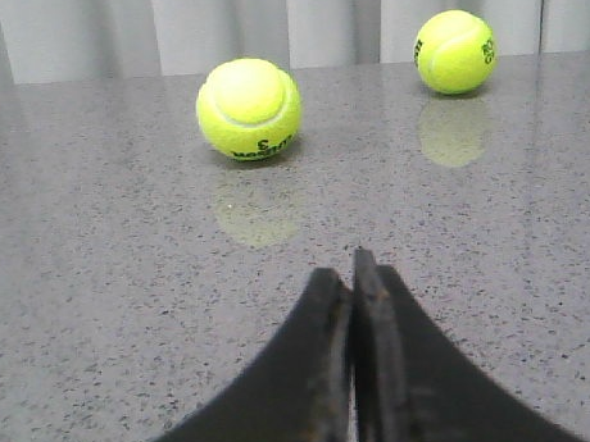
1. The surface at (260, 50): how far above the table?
approximately 0.8 inches
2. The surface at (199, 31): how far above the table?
approximately 1.8 inches
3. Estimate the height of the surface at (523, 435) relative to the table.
approximately 4.2 inches
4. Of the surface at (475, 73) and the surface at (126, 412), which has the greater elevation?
the surface at (475, 73)
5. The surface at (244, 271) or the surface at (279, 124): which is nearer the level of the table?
the surface at (244, 271)
